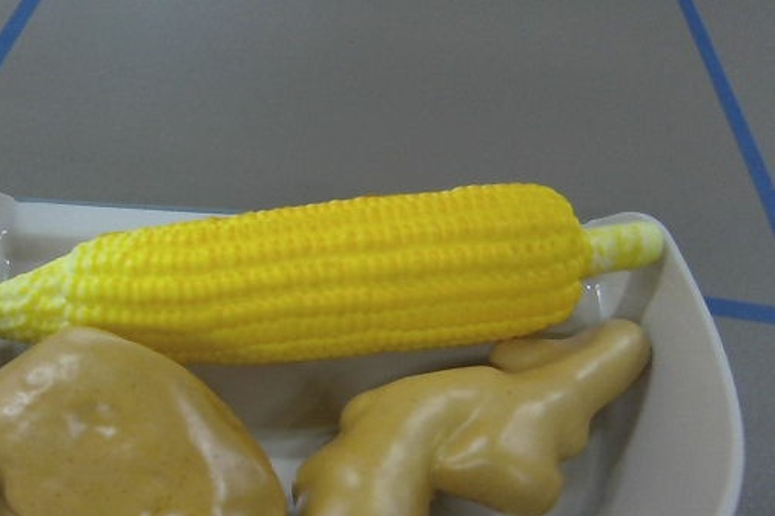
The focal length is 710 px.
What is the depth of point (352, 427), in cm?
21.3
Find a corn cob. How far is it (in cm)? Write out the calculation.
Location: (487, 261)
Endpoints: (306, 206), (321, 357)
Span in pixels = √((321 - 306)² + (357 - 206)²) = 152 px
Real span ≈ 4.7 cm
Distance from the camera = focal length × real span / span in pixels = 710 × 4.7 / 152 = 22.0 cm
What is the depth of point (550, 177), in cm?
34.7
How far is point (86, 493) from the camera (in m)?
0.164
